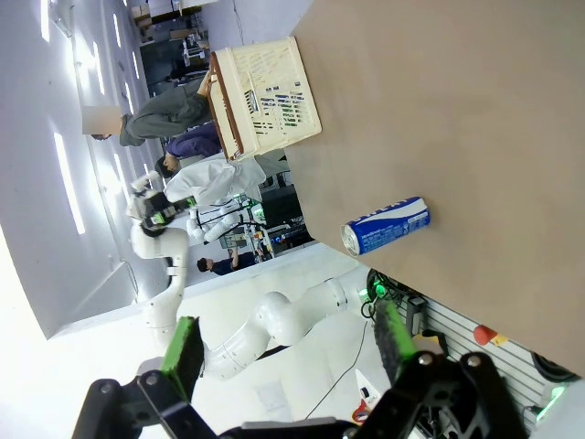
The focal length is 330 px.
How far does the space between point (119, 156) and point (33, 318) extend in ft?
11.381

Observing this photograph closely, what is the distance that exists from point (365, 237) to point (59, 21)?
4841 millimetres

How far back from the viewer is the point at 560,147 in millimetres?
228

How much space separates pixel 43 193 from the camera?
2378 millimetres

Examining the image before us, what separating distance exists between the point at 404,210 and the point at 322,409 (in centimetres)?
119.7

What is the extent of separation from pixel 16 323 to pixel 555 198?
252.3cm

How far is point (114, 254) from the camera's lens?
3.588m

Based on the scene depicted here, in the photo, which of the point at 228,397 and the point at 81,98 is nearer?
the point at 228,397

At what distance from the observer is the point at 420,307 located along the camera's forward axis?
812 millimetres

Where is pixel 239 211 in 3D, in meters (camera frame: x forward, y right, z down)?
(3.197, -0.521, -0.143)

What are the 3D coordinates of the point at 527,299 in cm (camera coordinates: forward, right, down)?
(31.8, 28.4, 8.9)

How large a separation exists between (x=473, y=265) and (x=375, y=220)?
0.513 ft

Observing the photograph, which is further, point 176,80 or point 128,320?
point 176,80

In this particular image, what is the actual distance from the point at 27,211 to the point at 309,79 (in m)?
2.619

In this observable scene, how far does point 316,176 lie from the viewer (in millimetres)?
916

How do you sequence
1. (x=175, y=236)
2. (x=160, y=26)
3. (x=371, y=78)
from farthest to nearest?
(x=160, y=26) → (x=175, y=236) → (x=371, y=78)

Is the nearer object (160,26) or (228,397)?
(228,397)

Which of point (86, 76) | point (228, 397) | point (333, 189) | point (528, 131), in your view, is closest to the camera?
point (528, 131)

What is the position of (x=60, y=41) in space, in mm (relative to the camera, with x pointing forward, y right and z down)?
(2966, -2997, -2382)

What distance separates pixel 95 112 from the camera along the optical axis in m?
1.675

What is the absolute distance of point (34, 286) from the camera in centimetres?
192.4

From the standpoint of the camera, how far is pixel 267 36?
118.25 inches

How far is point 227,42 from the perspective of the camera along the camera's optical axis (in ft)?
15.732
